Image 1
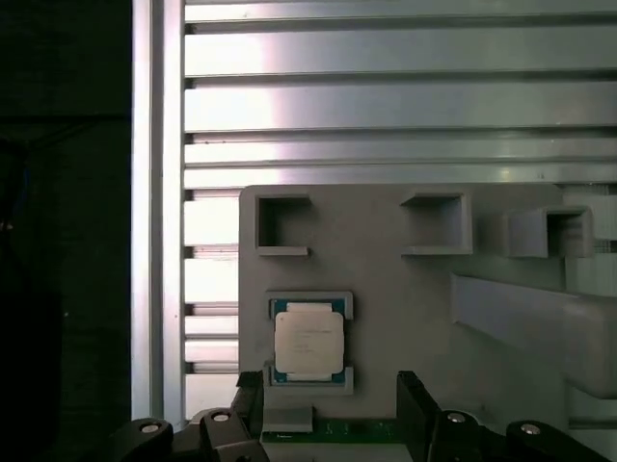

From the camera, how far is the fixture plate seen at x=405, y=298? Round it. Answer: 25 cm.
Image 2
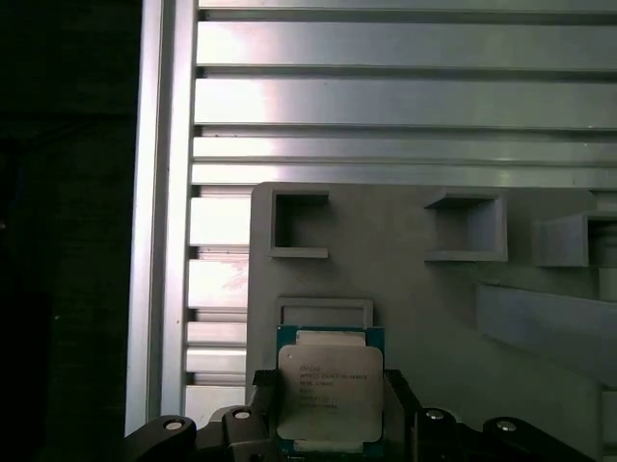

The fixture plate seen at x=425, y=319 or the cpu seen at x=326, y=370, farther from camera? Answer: The fixture plate.
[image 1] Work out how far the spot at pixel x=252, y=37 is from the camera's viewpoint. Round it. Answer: 27 cm.
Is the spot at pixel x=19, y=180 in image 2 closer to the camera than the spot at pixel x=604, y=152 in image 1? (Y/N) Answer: N.
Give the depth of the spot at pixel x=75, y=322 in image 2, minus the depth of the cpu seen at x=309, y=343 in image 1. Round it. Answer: 83 cm.
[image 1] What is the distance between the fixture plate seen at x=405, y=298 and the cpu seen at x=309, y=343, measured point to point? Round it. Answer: 7 cm.
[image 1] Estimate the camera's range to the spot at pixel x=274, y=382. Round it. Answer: 24 cm.
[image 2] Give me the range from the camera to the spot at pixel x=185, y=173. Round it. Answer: 25 cm.
